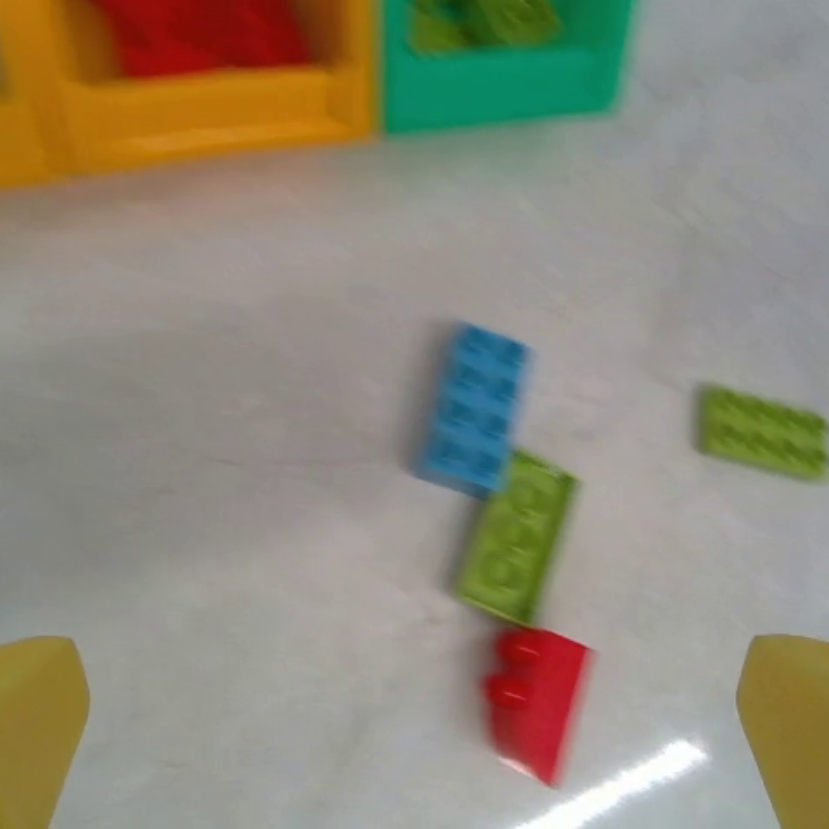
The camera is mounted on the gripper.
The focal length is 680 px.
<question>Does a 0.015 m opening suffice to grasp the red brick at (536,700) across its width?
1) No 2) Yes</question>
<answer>1) No</answer>
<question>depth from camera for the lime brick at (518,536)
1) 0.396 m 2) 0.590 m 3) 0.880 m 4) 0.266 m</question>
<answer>4) 0.266 m</answer>
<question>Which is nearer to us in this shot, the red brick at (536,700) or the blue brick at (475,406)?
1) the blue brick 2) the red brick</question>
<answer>2) the red brick</answer>
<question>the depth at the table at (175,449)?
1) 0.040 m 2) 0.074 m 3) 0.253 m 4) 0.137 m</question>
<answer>3) 0.253 m</answer>
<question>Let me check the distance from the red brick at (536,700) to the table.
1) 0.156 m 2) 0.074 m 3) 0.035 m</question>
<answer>1) 0.156 m</answer>
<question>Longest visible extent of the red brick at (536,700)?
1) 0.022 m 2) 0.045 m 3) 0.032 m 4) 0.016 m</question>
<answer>2) 0.045 m</answer>
